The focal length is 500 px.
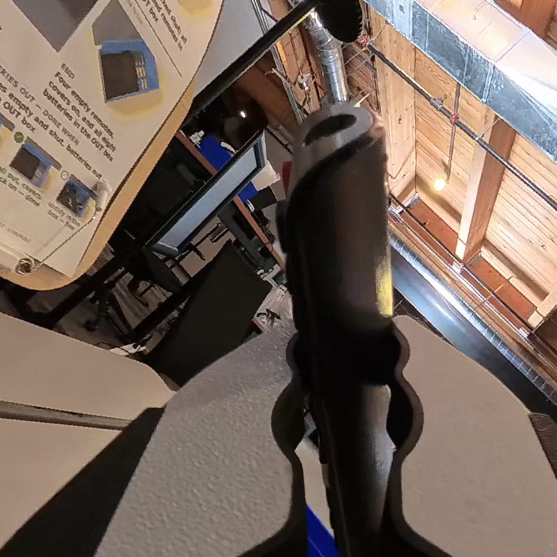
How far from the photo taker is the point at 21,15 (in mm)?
336

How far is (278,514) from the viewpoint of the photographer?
0.229 ft

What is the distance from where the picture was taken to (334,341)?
110 mm

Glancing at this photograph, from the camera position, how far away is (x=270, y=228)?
3661 mm

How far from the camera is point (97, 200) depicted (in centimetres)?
41.8

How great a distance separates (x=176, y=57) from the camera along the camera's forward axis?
444mm

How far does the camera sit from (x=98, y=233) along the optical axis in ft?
1.444
